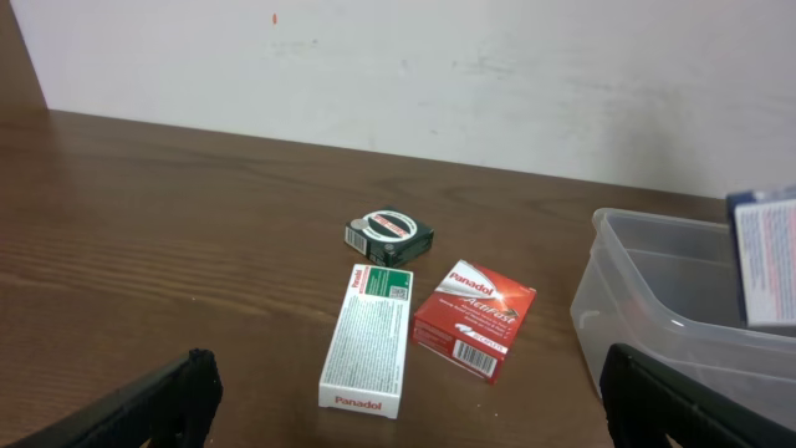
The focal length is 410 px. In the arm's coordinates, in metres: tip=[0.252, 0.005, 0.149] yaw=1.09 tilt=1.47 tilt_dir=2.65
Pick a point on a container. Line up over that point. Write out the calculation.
Container: at (620, 311)
Spot straight below the gripper: below the picture
Error right in the picture ≈ 0.158 m
Error up in the picture ≈ 0.133 m
Picture right, in the arm's axes = (cos(yaw), sin(yaw)) = (cos(1.09), sin(1.09)) = (0.462, 0.887)
Picture up, in the arm's axes = (-sin(yaw), cos(yaw)) = (-0.887, 0.462)
Move = error right * picture right + error up * picture up = 0.158 * (0.462, 0.887) + 0.133 * (-0.887, 0.462) = (-0.045, 0.202) m
Goal = tip + move = (0.252, 0.005) + (-0.045, 0.202) = (0.207, 0.207) m
Length of the move = sqrt((-0.045)^2 + 0.202^2) = 0.207 m
Lined up already (within 0.02 m)? 0.207 >= 0.02, so no
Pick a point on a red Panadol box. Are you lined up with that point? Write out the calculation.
Red Panadol box: at (470, 315)
Spot straight below the gripper: below the picture
Error right in the picture ≈ 0.070 m
Error up in the picture ≈ 0.157 m
Picture right, in the arm's axes = (cos(yaw), sin(yaw)) = (cos(1.09), sin(1.09)) = (0.462, 0.887)
Picture up, in the arm's axes = (-sin(yaw), cos(yaw)) = (-0.887, 0.462)
Move = error right * picture right + error up * picture up = 0.070 * (0.462, 0.887) + 0.157 * (-0.887, 0.462) = (-0.107, 0.135) m
Goal = tip + move = (0.252, 0.005) + (-0.107, 0.135) = (0.145, 0.140) m
Length of the move = sqrt((-0.107)^2 + 0.135^2) = 0.172 m
Lined up (within 0.02 m)? 0.172 >= 0.02, so no
